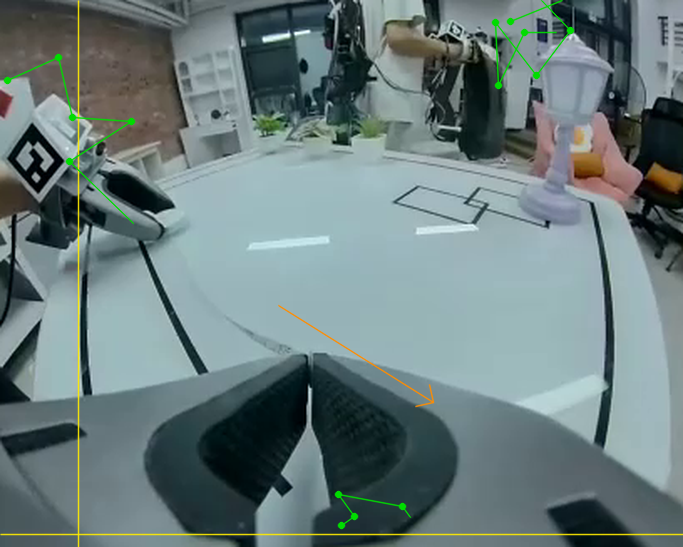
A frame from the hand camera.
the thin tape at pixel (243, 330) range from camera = 16.0 centimetres
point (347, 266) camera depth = 20.8 centimetres
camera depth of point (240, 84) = 316.9 centimetres
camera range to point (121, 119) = 199.9 centimetres
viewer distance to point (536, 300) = 16.3 centimetres
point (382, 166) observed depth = 40.6 centimetres
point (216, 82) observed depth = 299.4 centimetres
